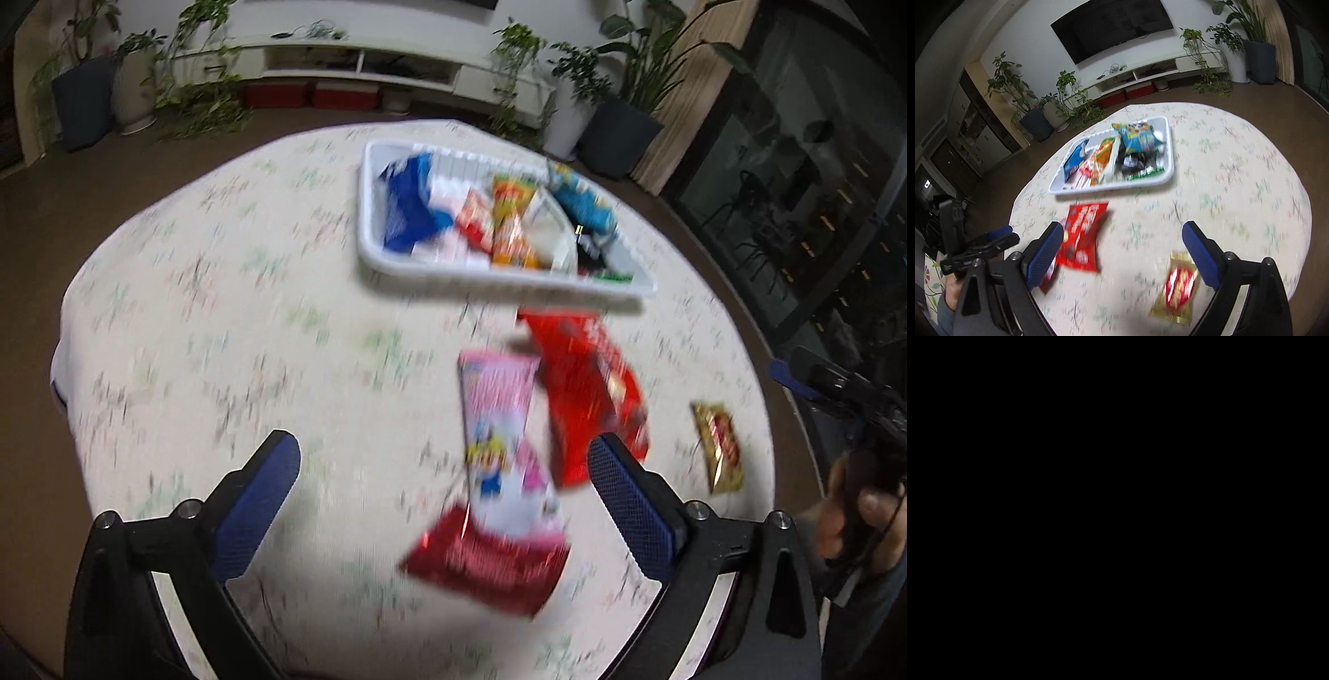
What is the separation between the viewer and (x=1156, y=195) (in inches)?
9.79

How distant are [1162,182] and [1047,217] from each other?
0.260 meters

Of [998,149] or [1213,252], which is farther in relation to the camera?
[998,149]

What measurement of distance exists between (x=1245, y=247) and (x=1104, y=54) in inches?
88.51

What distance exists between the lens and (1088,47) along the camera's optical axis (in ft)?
4.809

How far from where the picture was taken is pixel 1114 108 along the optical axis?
1.929 metres

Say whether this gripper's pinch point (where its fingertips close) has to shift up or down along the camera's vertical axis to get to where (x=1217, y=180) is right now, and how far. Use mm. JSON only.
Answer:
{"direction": "up", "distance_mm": 34}

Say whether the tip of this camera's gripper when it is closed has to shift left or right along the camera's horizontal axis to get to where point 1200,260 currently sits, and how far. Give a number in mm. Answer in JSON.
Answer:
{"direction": "right", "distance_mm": 44}

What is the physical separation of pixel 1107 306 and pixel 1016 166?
109.63 inches

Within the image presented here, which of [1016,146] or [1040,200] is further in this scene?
[1016,146]

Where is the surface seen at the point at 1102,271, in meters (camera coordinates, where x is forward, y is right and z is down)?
(0.200, -0.029, 0.132)

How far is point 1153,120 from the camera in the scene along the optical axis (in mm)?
356

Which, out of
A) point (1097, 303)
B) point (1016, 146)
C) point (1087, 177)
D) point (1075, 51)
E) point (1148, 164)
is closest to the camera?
point (1097, 303)

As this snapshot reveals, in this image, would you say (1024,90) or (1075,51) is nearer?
(1075,51)

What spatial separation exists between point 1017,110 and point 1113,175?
2800 millimetres

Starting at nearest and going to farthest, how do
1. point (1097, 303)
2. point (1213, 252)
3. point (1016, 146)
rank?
point (1213, 252) < point (1097, 303) < point (1016, 146)

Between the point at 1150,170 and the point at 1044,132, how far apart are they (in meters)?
2.432

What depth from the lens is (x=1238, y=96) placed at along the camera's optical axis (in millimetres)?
1057

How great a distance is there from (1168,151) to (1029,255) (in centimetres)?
24.6

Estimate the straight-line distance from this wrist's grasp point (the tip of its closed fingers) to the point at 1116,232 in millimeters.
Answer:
116

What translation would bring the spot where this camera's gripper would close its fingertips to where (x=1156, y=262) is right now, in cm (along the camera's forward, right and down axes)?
(5.1, 4.2, 7.0)

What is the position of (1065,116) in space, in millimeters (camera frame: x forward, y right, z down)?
(2009, -798, -881)

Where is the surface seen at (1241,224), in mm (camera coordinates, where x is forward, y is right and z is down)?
(158, 155, 59)

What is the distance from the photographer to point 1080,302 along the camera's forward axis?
0.174 metres

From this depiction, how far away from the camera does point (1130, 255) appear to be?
201 millimetres

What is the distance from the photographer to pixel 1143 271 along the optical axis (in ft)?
0.587

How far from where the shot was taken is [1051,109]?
192.2 centimetres
